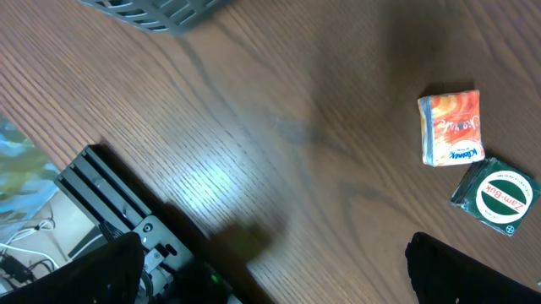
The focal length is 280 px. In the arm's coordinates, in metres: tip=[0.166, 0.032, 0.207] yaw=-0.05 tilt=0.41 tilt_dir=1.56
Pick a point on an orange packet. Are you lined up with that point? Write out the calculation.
Orange packet: pixel (452, 127)
Where the gripper would land: (273, 172)
Offset right in the picture ≈ 0.178 m
Offset up in the picture ≈ 0.053 m
Picture right, in the arm's axes = (cos(yaw), sin(yaw)) = (cos(-0.05), sin(-0.05)) = (0.999, -0.050)
Picture up, in the arm's axes = (-sin(yaw), cos(yaw)) = (0.050, 0.999)
Move = offset right × picture right + offset up × picture up = 0.178 × (0.999, -0.050) + 0.053 × (0.050, 0.999) = (0.180, 0.044) m
Target = tip + move = (0.166, 0.032) + (0.180, 0.044) = (0.346, 0.076) m
Distance to move = √(0.180² + 0.044²) = 0.185 m
Lined up (within 0.02 m)? 0.185 ≥ 0.02, so no
